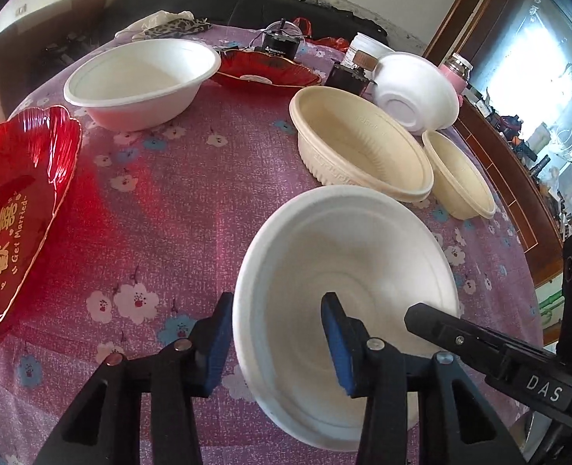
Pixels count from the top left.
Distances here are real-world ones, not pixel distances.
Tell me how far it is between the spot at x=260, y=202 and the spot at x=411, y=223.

I get 10.1 cm.

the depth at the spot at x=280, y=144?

Looks like 20.7 cm.

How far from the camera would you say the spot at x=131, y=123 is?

Maybe 14.6 cm.

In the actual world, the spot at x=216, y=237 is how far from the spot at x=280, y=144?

Close to 11.2 cm.

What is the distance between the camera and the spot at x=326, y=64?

About 40.0 cm.

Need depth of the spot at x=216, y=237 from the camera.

Roughly 14.2 cm from the viewpoint.

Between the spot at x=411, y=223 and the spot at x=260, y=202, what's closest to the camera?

Going with the spot at x=411, y=223.

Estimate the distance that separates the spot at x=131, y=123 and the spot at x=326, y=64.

Around 41.8 cm.

